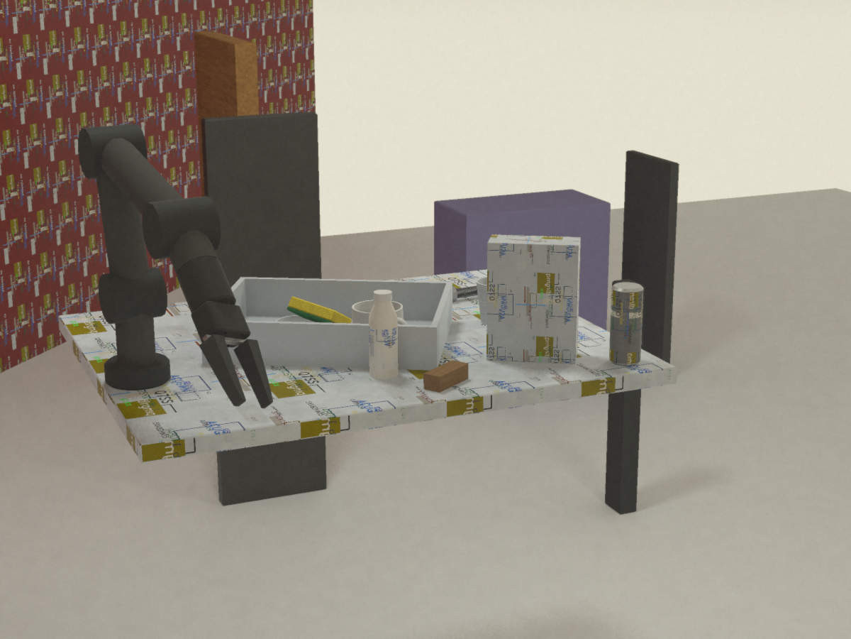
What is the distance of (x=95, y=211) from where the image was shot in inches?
217.67

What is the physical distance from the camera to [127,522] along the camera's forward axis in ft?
12.541

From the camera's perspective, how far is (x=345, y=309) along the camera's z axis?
2674 mm

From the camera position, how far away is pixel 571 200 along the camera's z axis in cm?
475.4

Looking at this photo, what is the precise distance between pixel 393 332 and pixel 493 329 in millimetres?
192

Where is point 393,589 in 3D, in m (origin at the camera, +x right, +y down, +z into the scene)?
(-0.076, 0.651, 3.442)

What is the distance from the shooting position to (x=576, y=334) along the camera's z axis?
242.2 cm

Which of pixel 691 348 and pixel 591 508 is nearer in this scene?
pixel 591 508

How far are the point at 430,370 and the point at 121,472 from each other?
202.6 cm

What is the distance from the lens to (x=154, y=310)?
7.495 feet

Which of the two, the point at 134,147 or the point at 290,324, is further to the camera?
the point at 290,324

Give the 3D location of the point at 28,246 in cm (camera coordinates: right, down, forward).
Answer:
(-143.2, -26.2, 514.9)

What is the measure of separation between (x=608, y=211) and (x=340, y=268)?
6.760 ft

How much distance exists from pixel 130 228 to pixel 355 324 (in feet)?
1.315

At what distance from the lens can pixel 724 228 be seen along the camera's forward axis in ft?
23.904

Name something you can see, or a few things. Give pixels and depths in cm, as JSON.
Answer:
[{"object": "sponge", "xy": [315, 312], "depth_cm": 248.4}, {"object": "can", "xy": [625, 324], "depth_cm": 237.6}]

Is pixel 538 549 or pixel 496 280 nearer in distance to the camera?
pixel 496 280

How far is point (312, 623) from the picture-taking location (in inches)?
129.13
